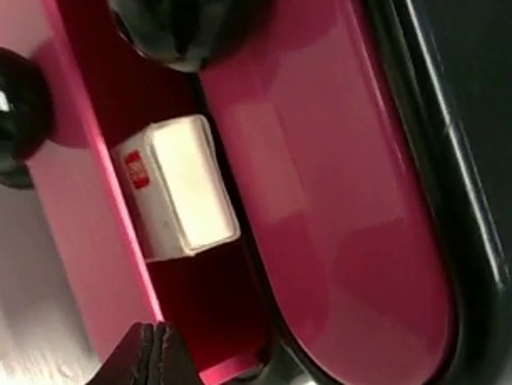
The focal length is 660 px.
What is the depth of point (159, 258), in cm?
15.4
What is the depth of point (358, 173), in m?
0.120
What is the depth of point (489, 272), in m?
0.108
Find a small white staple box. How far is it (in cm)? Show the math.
Position in the image: (184, 216)
Edges: (156, 125), (195, 253)
Size in the image = √((195 − 156)² + (253 − 125)²) = 134 px
True size ≈ 3.0 cm
Depth = focal length × true size / size in the image = 660 × 3.0 / 134 = 14.8 cm
